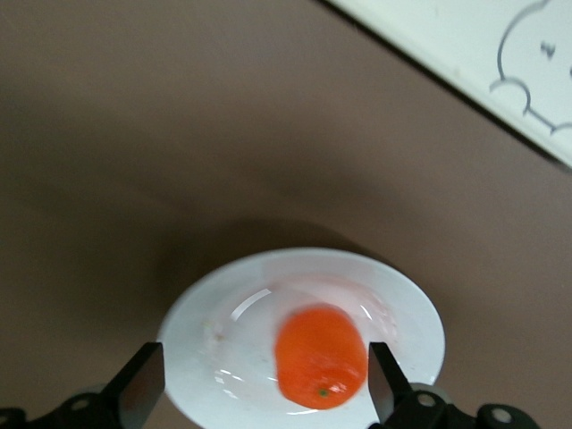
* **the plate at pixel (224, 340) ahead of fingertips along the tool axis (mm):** 111
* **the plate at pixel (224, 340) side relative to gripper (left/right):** left
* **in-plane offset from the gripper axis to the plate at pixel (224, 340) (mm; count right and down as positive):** -42, 46
